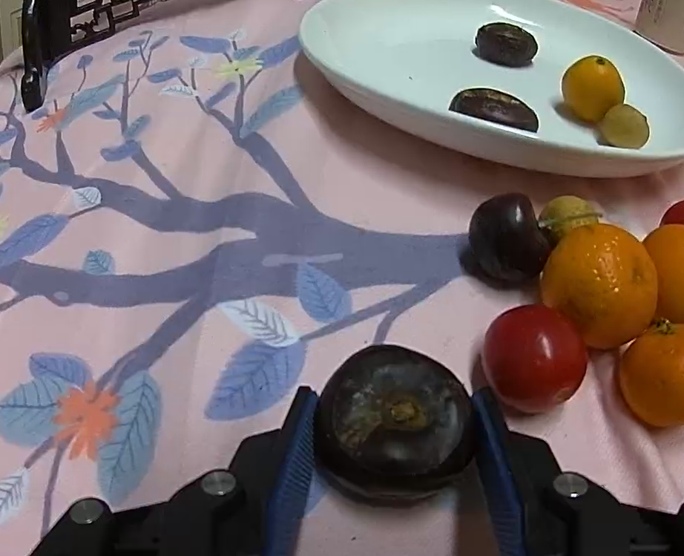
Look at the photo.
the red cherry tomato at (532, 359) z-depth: 11.3 cm
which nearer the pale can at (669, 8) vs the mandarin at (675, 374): the mandarin
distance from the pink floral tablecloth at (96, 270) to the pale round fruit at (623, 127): 24.9 cm
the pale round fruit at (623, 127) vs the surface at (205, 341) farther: the pale round fruit at (623, 127)
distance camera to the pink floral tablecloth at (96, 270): 16.8 cm
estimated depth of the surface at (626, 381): 11.4 cm
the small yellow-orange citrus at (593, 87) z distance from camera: 19.5 cm
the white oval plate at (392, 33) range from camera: 28.4 cm
